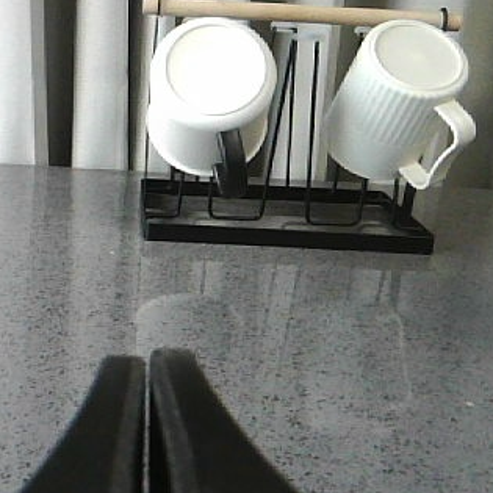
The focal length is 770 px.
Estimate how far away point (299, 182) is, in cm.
75.6
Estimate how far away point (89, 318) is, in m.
0.443
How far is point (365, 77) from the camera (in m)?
0.539
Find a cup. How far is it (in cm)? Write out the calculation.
Pixel: (393, 104)
Edge pixels: (373, 180), (445, 34)
Size in the image = sqrt((445 - 373)**2 + (180 - 34)**2) = 163 px
True size ~ 11.7 cm
Distance = focal length * true size / size in the image = 770 * 11.7 / 163 = 55.3 cm
